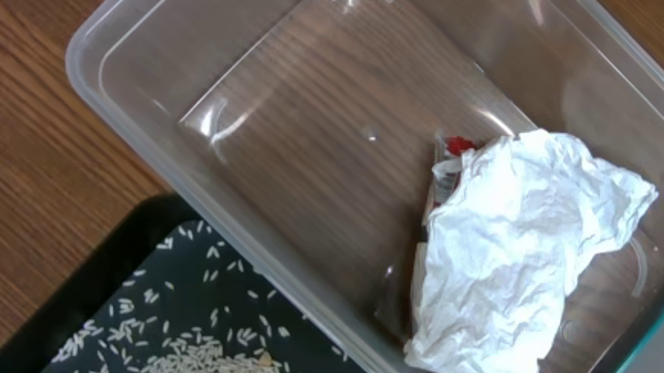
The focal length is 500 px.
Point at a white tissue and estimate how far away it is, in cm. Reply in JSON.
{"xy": [544, 208], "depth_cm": 27.5}
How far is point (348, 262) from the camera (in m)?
0.301
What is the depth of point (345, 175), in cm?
30.2
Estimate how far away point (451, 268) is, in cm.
25.1
